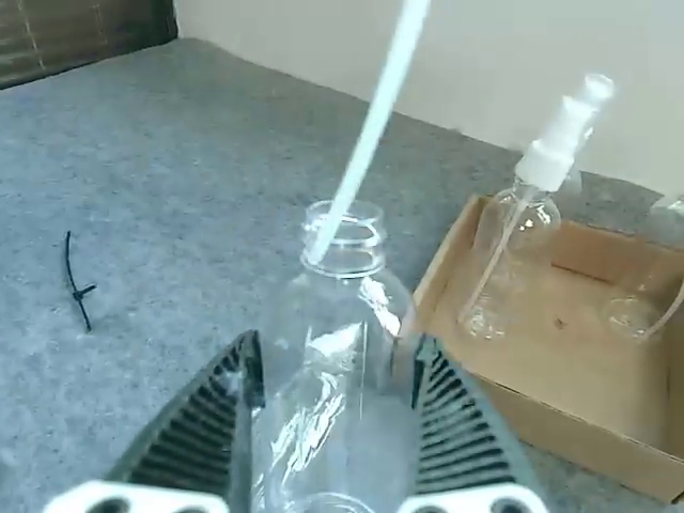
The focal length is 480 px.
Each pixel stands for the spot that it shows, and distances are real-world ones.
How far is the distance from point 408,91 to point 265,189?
0.213 m

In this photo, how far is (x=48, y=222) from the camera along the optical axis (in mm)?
380

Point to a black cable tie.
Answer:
(77, 293)

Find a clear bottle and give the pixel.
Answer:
[333,342]

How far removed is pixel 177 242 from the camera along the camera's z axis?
36.6 centimetres

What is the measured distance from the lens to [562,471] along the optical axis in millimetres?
242

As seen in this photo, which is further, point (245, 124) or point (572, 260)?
point (245, 124)

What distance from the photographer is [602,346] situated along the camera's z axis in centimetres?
30.1

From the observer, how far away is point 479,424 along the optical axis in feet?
0.297

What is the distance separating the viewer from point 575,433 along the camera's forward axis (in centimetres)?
22.9

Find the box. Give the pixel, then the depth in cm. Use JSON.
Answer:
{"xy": [556, 438], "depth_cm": 23.8}

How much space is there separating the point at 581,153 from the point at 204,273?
0.354 metres

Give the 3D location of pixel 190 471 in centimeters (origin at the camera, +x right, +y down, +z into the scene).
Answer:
(-2.8, 3.7, 8.3)

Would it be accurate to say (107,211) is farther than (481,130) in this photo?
No

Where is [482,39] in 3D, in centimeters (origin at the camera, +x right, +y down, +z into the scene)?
(12.0, -20.5, 45.5)

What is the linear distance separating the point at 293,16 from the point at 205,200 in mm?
296

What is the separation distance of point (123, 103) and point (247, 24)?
0.636 feet

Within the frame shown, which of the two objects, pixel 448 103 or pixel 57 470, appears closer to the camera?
pixel 57 470

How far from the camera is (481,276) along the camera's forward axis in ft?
0.945

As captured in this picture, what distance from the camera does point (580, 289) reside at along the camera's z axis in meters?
0.338
